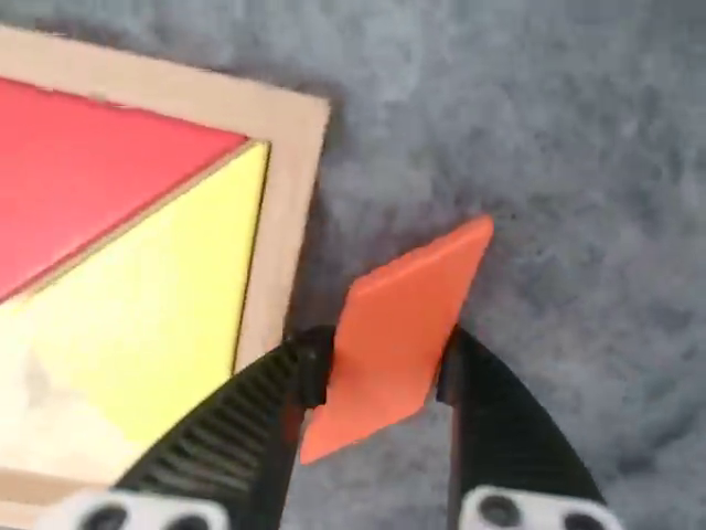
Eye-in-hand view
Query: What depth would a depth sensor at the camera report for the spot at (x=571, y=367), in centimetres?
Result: 12.4 cm
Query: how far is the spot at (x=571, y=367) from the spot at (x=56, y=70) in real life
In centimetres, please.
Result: 13.3 cm
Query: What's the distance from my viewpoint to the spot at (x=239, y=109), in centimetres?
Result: 10.0 cm
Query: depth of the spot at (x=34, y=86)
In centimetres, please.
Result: 10.1 cm
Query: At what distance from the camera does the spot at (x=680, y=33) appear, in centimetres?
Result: 10.1 cm
